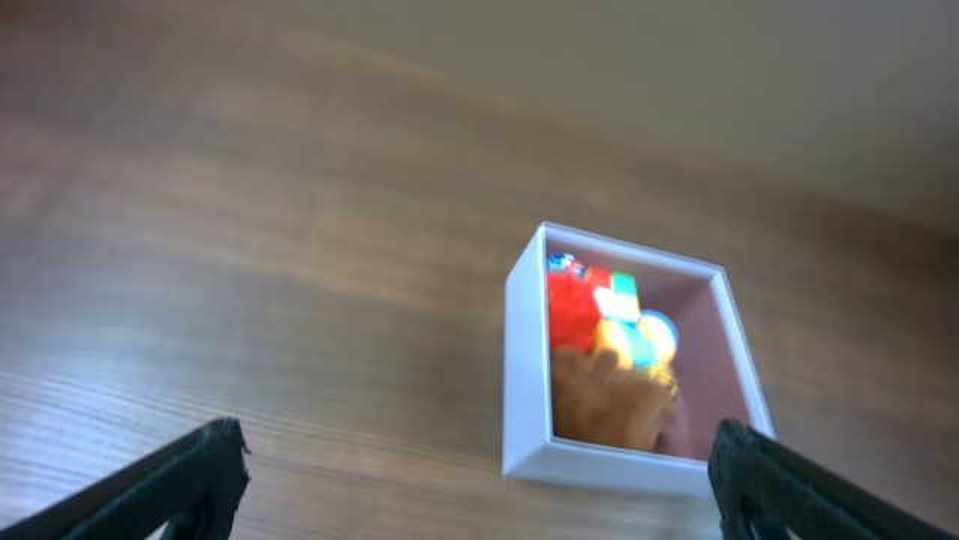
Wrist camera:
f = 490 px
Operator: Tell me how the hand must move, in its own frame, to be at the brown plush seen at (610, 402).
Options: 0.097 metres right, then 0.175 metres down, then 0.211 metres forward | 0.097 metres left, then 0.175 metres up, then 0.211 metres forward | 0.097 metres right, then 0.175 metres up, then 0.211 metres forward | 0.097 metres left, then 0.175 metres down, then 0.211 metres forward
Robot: 0.097 metres right, then 0.175 metres down, then 0.211 metres forward
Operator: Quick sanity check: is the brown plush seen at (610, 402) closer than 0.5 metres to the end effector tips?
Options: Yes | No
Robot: Yes
